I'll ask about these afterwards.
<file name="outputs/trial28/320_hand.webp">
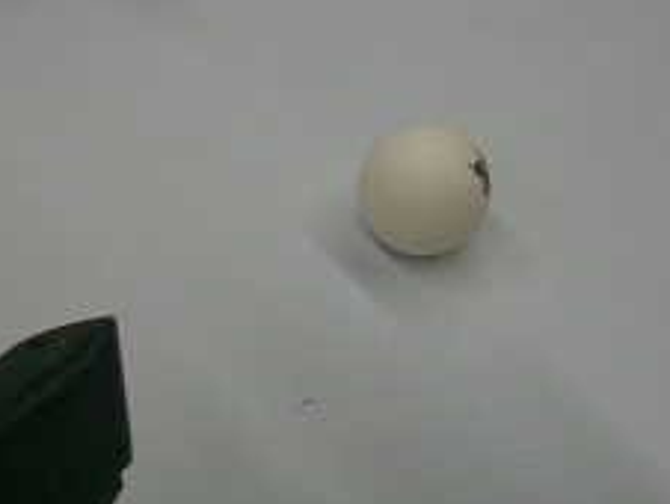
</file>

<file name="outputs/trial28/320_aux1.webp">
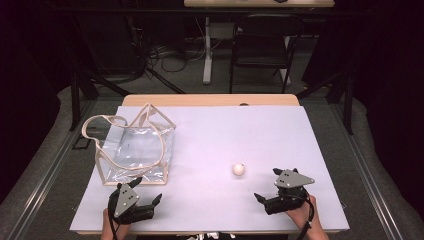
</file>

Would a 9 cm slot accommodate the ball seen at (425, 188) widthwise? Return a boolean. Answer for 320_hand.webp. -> true
